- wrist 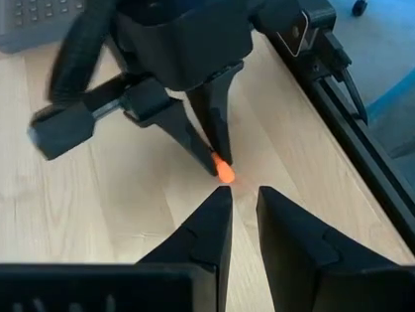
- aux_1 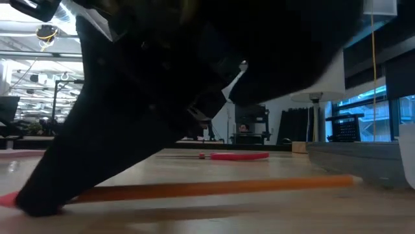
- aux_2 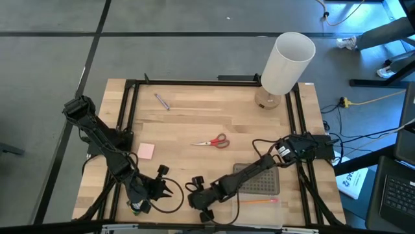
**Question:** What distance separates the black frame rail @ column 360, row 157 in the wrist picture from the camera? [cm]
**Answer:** 24.7

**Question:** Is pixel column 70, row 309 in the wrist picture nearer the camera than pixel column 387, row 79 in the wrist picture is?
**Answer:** Yes

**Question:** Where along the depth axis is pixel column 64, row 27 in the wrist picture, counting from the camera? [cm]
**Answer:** 33.6

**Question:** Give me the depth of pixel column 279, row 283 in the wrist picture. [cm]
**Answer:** 8.1

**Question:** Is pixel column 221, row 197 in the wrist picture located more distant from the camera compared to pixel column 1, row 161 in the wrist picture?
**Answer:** No

